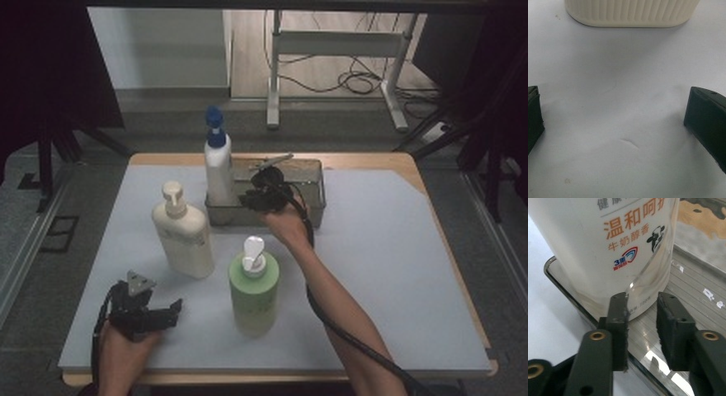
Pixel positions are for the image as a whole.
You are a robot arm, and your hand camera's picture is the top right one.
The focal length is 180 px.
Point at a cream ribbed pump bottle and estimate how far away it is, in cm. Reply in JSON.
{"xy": [631, 12], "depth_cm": 12.1}
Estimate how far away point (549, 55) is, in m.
0.121
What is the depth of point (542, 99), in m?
0.108
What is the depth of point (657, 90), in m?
0.112
